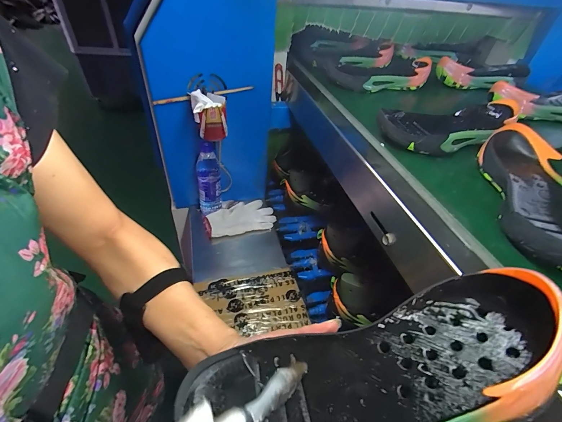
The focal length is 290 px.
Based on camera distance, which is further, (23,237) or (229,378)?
(229,378)

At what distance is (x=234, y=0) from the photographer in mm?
613

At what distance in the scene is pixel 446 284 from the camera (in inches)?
8.75

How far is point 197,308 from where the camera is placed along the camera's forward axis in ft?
1.036

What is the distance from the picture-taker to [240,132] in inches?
32.22

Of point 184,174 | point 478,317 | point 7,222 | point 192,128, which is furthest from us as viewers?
point 184,174

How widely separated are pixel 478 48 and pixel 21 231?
3.895 feet

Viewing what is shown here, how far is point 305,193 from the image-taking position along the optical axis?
892 millimetres

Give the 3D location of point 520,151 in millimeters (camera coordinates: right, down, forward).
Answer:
(372, -93, 447)

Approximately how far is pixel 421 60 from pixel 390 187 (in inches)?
19.73

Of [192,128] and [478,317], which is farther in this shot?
[192,128]

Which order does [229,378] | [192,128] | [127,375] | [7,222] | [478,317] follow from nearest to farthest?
1. [7,222]
2. [478,317]
3. [229,378]
4. [127,375]
5. [192,128]

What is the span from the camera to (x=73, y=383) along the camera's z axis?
28.5cm

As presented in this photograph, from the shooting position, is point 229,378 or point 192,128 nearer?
point 229,378

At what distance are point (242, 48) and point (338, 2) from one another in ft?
0.782

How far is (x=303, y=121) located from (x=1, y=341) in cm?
60.8

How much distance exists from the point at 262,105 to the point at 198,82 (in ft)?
0.544

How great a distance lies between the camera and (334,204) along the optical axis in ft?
2.840

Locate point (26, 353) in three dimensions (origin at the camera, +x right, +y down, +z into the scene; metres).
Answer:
(-0.174, 0.098, 0.196)

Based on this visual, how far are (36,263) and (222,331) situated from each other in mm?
177

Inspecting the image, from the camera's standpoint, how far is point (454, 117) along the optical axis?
518 mm

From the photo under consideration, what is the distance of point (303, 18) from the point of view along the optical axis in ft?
2.183

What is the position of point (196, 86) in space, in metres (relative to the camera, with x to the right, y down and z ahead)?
(-0.198, -0.293, 0.673)
